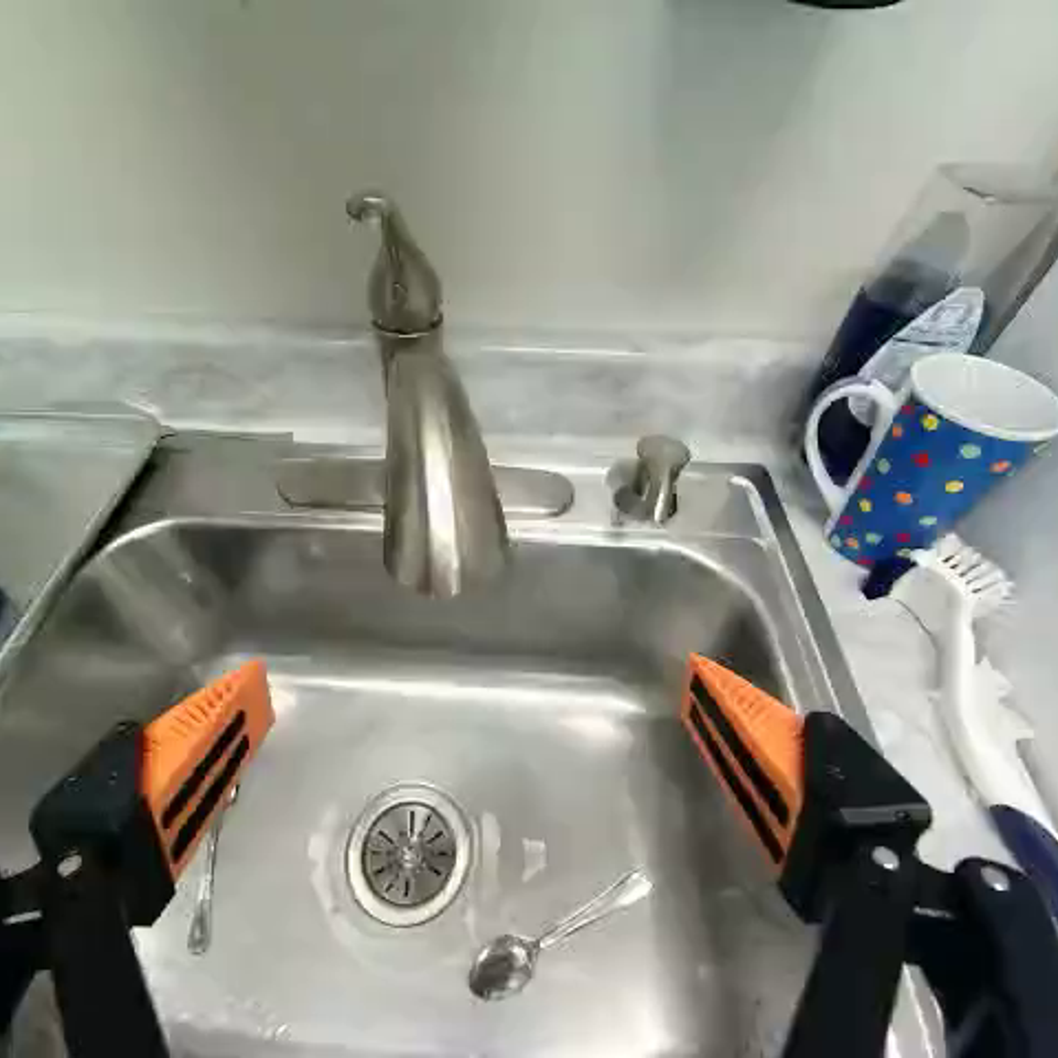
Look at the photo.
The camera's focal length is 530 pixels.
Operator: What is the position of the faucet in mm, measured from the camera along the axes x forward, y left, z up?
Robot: (280, 15, 15)
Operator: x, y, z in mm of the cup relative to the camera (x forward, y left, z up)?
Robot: (301, -291, 77)
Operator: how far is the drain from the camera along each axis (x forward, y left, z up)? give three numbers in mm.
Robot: (484, 56, -266)
